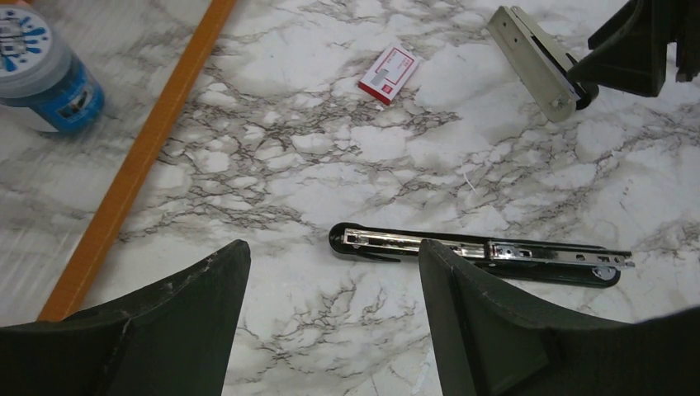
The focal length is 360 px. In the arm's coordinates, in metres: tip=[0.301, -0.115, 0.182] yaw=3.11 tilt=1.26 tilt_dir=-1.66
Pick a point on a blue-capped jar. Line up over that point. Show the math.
Blue-capped jar: pixel (52, 96)
Going straight down, the gripper lands at: (310, 298)
Offset right in the picture ≈ -0.199 m
Offset up in the picture ≈ 0.133 m
Picture right, in the arm's axes = (cos(yaw), sin(yaw)) = (cos(3.11), sin(3.11)) = (-1.000, 0.032)
Picture up, in the arm's axes = (-sin(yaw), cos(yaw)) = (-0.032, -1.000)
Move = offset right · picture right + offset up · picture up = -0.199 · (-1.000, 0.032) + 0.133 · (-0.032, -1.000) = (0.195, -0.139) m
New position = tip + move = (0.301, -0.115) + (0.195, -0.139) = (0.496, -0.254) m
Length of the move = √(0.195² + (-0.139)²) = 0.239 m
Lined up to begin with (within 0.02 m)? 0.239 ≥ 0.02, so no
